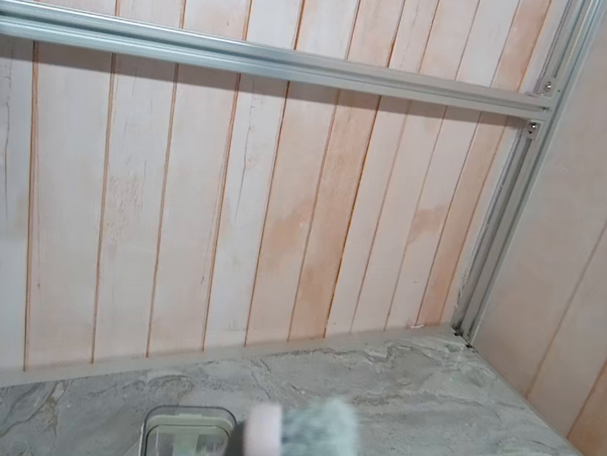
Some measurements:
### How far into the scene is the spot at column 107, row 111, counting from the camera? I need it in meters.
0.463 meters

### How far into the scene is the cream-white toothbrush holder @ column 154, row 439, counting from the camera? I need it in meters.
0.358 meters

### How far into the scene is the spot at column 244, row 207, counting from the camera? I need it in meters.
0.578 meters

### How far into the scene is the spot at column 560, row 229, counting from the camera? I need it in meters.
0.710 meters

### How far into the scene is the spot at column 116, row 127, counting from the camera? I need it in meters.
0.474 meters

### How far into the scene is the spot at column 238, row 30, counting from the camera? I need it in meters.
0.484 meters

